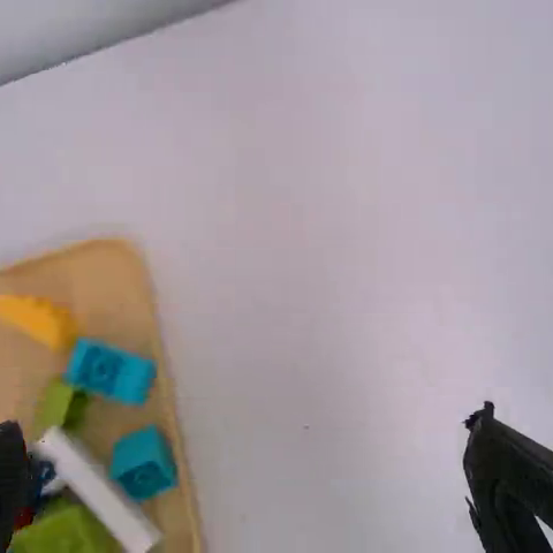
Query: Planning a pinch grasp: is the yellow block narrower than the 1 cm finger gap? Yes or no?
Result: No.
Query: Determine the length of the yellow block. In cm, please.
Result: Approximately 6.1 cm.
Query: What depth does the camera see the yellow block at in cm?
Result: Approximately 31.3 cm.
